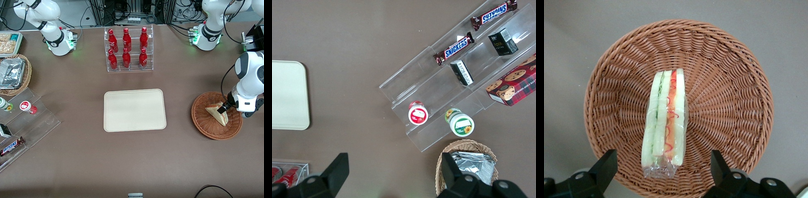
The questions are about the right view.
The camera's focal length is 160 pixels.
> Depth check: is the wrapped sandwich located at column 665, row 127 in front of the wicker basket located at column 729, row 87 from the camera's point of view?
yep
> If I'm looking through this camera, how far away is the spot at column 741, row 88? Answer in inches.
10.5 inches
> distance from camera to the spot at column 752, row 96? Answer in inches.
9.9 inches
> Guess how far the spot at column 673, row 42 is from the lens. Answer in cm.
25.4 centimeters
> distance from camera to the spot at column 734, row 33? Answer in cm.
27.9 centimeters
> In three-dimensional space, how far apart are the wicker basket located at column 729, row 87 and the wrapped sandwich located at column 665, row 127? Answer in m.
0.146 meters
